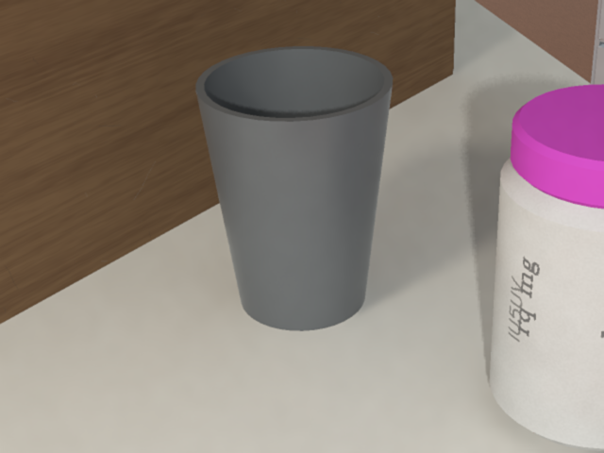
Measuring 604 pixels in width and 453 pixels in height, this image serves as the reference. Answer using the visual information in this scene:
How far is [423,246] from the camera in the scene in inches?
19.40

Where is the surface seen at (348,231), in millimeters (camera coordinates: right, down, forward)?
(17, 2, 421)

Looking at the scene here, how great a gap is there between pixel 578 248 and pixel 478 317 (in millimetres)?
113

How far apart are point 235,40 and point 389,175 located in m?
0.10

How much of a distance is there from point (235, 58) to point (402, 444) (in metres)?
0.16

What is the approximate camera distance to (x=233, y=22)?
0.51 m

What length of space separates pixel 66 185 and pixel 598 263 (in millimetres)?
218

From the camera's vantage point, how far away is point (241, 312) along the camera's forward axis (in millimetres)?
453

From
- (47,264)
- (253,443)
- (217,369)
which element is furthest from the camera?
(47,264)

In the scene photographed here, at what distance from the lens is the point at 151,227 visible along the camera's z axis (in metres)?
0.50

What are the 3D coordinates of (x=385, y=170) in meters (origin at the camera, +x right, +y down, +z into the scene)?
(0.040, -0.027, 0.557)

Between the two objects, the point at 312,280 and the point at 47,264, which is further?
the point at 47,264

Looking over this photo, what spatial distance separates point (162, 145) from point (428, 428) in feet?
0.59

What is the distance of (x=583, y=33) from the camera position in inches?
118.31

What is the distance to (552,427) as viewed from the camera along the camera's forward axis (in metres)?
0.37

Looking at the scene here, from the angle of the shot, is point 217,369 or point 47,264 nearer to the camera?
point 217,369

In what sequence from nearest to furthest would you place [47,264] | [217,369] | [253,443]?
[253,443], [217,369], [47,264]

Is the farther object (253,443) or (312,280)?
(312,280)

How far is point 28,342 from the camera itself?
1.446ft

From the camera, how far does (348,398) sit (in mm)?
404

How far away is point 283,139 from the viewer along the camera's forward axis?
39.1 centimetres

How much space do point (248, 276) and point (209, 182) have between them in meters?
0.10

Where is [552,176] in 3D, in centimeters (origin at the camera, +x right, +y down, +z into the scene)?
(7.2, -1.4, 33.4)
